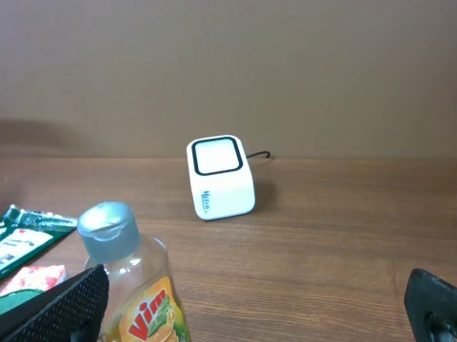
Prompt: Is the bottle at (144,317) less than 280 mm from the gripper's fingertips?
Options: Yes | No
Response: Yes

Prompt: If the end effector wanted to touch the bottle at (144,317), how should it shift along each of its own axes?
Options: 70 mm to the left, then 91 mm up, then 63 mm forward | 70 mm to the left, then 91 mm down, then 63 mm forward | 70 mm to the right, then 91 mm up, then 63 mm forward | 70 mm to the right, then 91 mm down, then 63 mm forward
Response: 70 mm to the left, then 91 mm down, then 63 mm forward

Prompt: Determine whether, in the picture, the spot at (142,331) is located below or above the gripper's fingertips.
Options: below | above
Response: below

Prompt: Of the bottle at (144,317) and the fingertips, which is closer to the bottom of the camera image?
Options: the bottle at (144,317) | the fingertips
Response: the bottle at (144,317)

